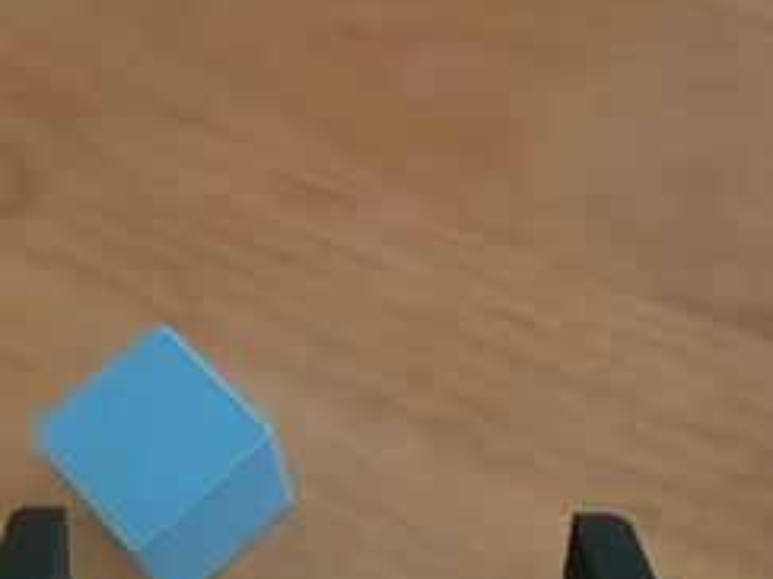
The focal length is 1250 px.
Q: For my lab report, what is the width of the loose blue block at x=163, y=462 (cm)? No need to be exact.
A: 3 cm
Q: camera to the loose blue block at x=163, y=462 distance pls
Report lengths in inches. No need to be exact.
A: 8 in
